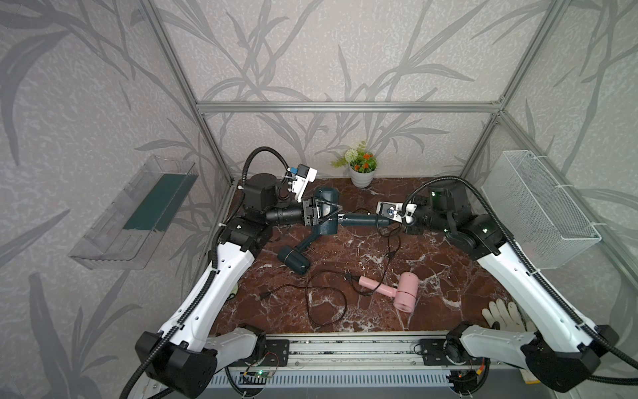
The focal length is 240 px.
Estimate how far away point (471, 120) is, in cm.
103.4
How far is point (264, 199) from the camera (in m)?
0.517
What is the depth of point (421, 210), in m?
0.579
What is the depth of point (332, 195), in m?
0.611
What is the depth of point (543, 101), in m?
0.800
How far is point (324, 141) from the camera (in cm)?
111.2
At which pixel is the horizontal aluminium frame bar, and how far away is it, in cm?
(482, 107), 96.6 cm
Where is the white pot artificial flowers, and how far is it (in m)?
(362, 165), 1.077 m
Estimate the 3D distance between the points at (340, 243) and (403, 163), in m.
0.529
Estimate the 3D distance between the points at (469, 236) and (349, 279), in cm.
52.4
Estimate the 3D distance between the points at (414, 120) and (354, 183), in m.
0.385
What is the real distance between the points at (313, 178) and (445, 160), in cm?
85.8
